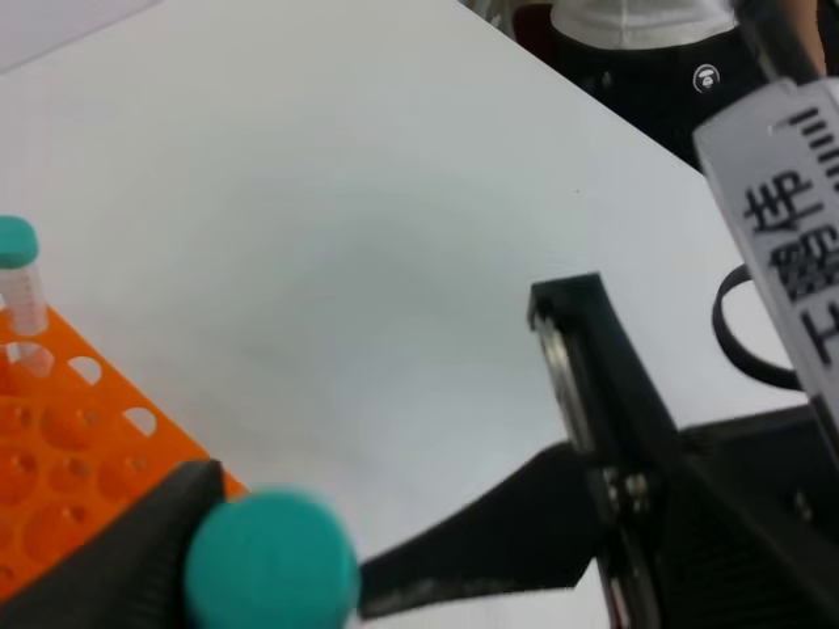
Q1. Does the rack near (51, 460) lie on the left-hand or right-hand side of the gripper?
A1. Left

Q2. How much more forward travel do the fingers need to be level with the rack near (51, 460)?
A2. 177 millimetres

